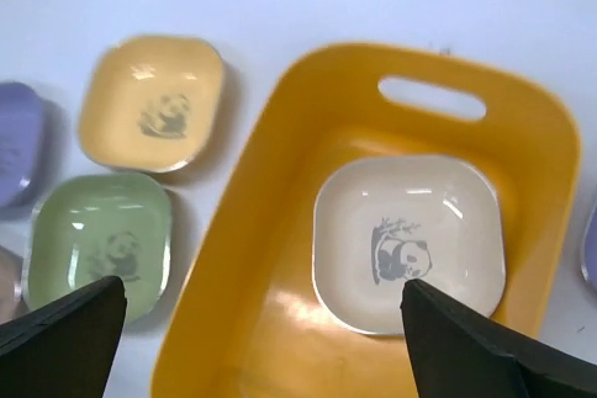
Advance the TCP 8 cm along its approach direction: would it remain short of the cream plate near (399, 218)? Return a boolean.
true
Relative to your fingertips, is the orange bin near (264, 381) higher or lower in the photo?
lower
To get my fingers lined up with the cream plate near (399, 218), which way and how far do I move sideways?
10.5 cm right
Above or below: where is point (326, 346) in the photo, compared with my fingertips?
below
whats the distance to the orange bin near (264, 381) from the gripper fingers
28.1 cm
